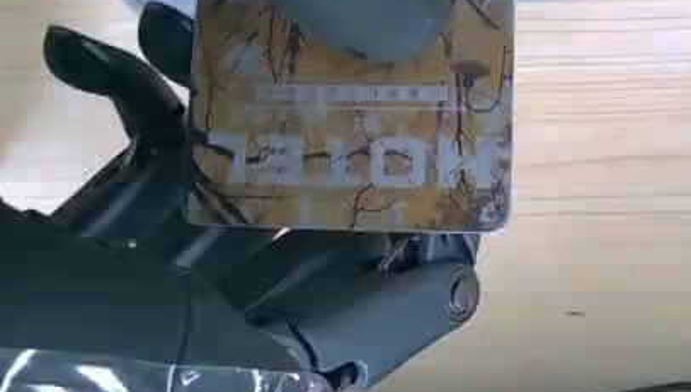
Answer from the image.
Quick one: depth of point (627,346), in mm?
About 349 millimetres.
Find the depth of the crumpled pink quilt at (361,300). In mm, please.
This image doesn't seem to have a crumpled pink quilt in it.
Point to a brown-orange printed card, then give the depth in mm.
(356,120), 120 millimetres
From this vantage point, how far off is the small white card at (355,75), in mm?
I don't see any small white card in this image.
